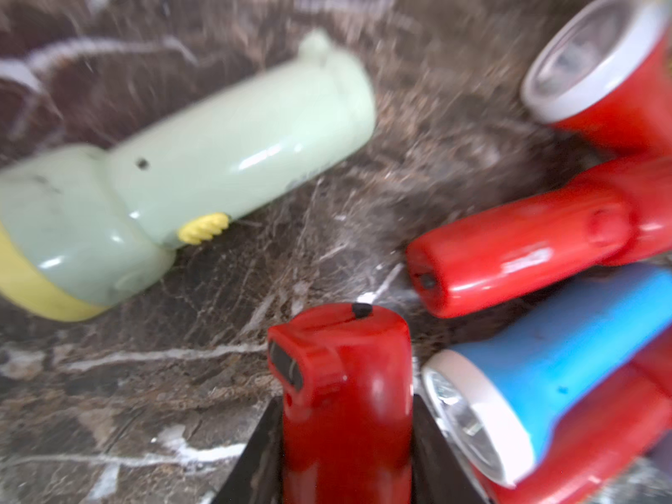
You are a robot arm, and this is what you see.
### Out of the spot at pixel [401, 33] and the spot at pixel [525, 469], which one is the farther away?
spot at pixel [401, 33]

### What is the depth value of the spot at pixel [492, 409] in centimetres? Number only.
9.8

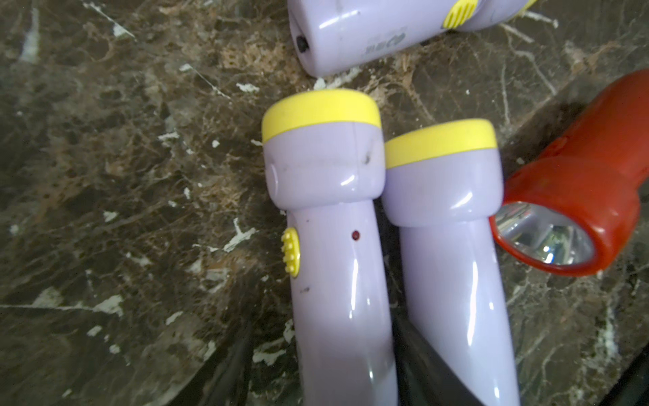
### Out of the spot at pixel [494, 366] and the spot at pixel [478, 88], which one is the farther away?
spot at pixel [478, 88]

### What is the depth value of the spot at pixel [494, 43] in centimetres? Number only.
13.8

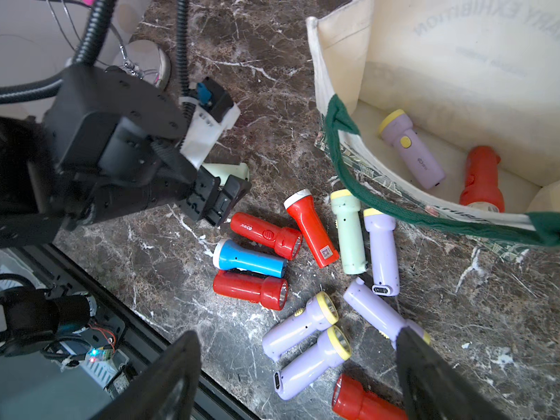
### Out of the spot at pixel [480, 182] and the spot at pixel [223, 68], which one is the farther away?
spot at pixel [223, 68]

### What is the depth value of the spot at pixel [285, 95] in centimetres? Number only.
44.9

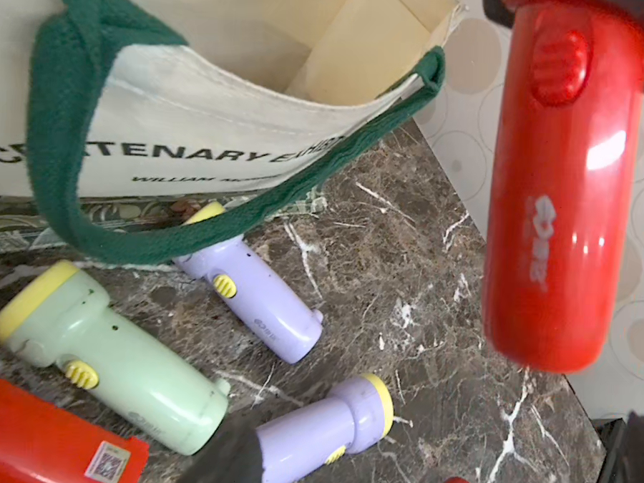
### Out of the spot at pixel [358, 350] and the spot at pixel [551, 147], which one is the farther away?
spot at pixel [358, 350]

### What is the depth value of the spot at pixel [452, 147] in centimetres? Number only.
71.3

